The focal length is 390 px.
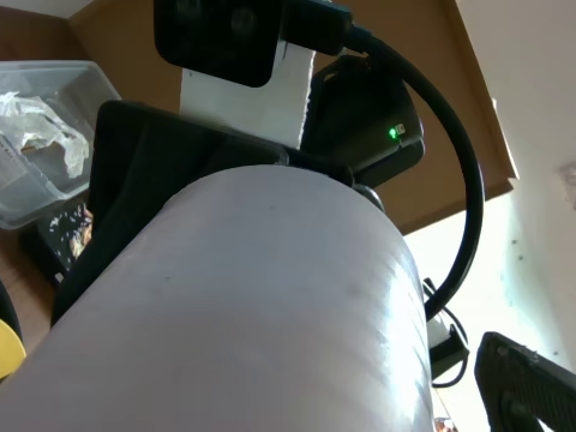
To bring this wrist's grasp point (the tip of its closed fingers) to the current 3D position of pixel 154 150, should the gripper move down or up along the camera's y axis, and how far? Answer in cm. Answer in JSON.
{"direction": "up", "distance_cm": 5.4}

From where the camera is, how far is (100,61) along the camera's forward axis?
0.932 m

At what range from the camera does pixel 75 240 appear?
24.30 inches

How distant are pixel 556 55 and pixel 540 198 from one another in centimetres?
91.4

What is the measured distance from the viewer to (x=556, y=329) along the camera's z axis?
9.620 feet

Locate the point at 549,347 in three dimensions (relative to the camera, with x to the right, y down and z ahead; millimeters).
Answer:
(2031, 1023, 2992)

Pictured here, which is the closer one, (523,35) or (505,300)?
(523,35)

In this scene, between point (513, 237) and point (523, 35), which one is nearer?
point (523, 35)

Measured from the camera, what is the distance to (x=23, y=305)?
0.493m

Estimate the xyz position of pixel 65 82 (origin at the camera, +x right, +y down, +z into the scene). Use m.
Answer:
(-0.403, -0.242, 0.702)

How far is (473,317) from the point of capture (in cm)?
296.1

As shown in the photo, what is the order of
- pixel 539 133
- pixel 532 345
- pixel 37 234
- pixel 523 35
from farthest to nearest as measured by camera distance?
pixel 532 345 → pixel 539 133 → pixel 523 35 → pixel 37 234

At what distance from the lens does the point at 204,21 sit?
13.1cm

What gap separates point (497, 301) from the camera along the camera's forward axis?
114.53 inches

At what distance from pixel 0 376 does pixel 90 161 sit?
41.4 centimetres

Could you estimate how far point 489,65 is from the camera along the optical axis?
2423 mm

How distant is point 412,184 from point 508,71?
6.421ft

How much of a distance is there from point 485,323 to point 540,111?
1587 mm

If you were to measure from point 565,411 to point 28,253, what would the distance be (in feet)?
2.011

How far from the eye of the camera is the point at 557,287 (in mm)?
2827

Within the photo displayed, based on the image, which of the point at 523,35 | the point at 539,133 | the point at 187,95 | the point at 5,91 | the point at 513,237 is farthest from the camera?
the point at 513,237

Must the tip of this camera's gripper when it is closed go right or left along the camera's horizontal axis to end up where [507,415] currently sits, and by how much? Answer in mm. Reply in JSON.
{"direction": "right", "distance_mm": 48}

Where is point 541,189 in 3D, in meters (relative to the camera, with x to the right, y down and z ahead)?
(1.728, -0.184, 2.627)

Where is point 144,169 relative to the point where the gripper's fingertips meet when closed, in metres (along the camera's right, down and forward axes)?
(-0.041, -0.047, 0.018)

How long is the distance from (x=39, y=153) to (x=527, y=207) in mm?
2906

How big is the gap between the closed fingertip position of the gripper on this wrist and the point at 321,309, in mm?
44

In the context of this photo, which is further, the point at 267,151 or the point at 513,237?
the point at 513,237
